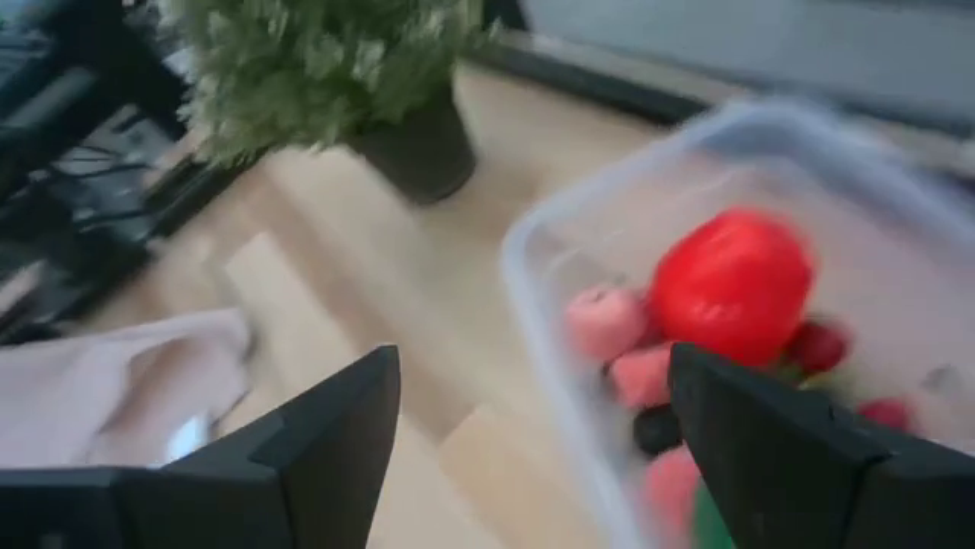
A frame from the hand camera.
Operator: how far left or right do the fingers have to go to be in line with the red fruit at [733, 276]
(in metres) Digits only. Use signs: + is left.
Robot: -0.068
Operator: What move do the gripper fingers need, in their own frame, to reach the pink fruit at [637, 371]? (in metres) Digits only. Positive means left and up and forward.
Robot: [-0.044, -0.040, +0.061]
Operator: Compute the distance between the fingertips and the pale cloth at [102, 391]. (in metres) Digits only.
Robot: 0.381
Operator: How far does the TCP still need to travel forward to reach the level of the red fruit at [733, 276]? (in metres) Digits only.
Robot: 0.052
